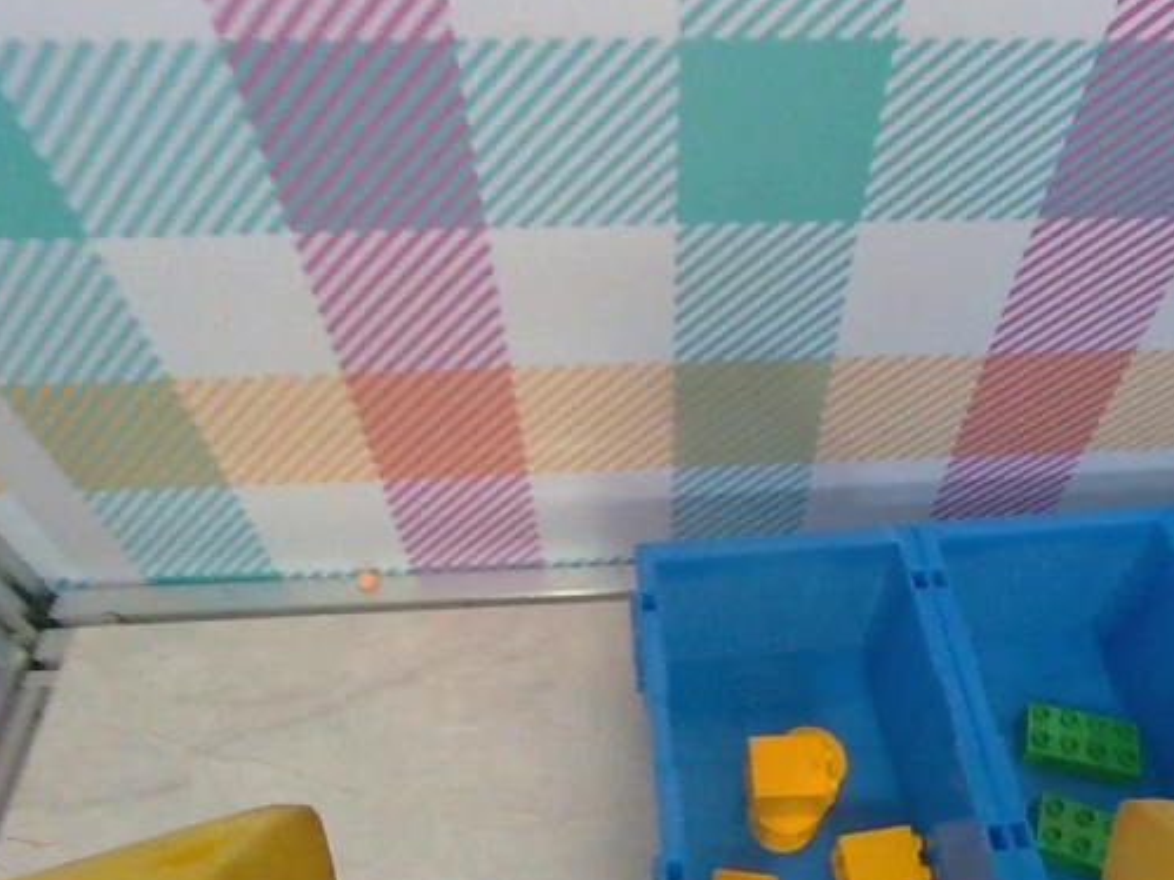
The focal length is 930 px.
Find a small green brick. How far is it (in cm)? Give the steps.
Position in the image: (1076, 829)
Edge pixels: (1060, 862), (1079, 804)
Apparent span = √((1079 − 1060)² + (862 − 804)²) = 61 px
True span ≈ 3.3 cm
Distance from the camera = focal length × true span ÷ apparent span = 930 × 3.3 ÷ 61 = 50.3 cm
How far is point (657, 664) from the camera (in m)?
0.450
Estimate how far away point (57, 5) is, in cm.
33.2
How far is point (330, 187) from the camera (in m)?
0.399
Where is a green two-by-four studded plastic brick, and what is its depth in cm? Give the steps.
Position in the image: (1081, 742)
Edge pixels: (1027, 731), (1139, 755)
Apparent span = √((1139 − 1027)² + (755 − 731)²) = 115 px
True span ≈ 6.4 cm
Distance from the camera = focal length × true span ÷ apparent span = 930 × 6.4 ÷ 115 = 51.8 cm
